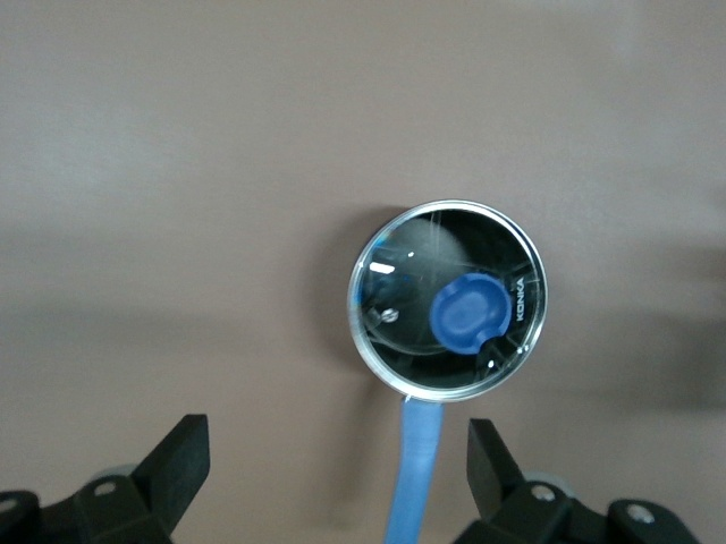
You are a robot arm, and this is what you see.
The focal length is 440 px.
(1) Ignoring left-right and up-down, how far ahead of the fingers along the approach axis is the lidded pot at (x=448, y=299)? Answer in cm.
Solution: Looks like 17.3 cm.
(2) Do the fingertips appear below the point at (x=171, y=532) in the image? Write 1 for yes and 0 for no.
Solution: 0.
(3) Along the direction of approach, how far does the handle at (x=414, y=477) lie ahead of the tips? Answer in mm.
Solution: Something like 206 mm.
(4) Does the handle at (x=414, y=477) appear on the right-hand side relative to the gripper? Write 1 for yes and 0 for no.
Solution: 1
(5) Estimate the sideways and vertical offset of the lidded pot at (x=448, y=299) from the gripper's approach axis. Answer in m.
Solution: Shift 0.072 m to the right and 0.030 m up.
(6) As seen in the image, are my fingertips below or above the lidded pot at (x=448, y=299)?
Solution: The fingertips appear below the lidded pot at (x=448, y=299) in the image.
